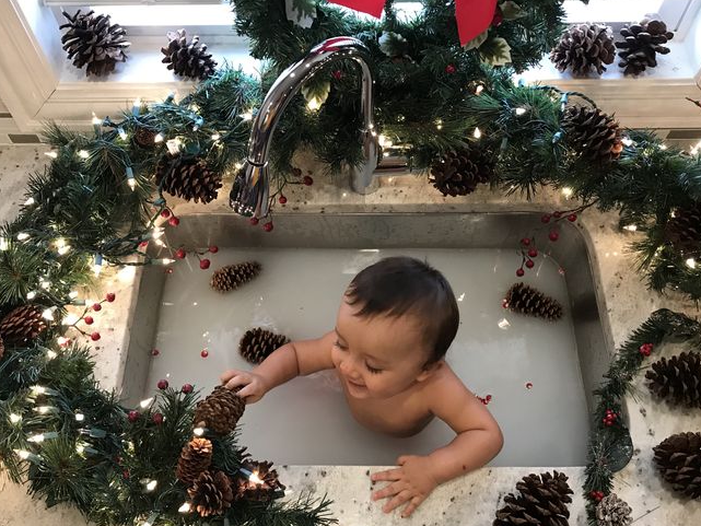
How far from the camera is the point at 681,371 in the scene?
946 mm

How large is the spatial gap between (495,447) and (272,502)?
1.06 feet

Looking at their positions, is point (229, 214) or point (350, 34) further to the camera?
point (229, 214)

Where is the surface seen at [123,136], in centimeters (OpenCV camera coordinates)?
(-36, -20, 108)

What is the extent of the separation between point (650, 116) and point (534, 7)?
0.44 m

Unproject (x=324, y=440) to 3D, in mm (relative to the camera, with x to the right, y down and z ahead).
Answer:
(-43, 289, 1135)

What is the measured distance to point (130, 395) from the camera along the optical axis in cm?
109

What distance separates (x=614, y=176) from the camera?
1.04 metres

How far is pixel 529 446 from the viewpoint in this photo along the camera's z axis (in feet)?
3.70

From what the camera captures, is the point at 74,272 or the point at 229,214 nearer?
the point at 74,272

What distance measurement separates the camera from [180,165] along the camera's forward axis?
1075 mm

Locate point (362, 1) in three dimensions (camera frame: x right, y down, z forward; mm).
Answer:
(15, -334, 878)

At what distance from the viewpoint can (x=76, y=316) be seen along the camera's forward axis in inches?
41.5

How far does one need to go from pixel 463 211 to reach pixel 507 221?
8cm

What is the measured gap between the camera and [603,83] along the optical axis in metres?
1.19

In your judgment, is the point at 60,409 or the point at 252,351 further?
the point at 252,351

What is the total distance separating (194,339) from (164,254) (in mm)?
164

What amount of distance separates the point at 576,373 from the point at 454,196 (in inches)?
14.9

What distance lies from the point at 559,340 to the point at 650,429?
11.5 inches

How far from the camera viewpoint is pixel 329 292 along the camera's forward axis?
1.27 meters

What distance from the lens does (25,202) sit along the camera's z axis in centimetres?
116
